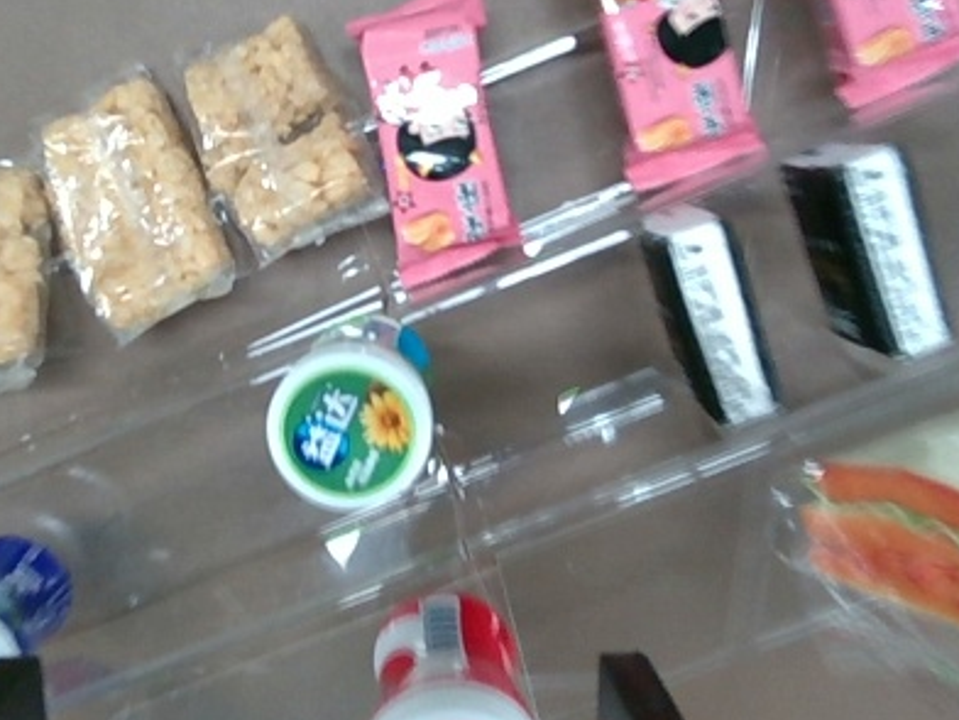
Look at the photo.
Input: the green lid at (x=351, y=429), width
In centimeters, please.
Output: Around 6 centimeters, I'd say.
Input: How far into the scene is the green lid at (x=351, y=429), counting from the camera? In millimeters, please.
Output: That's 313 millimeters.
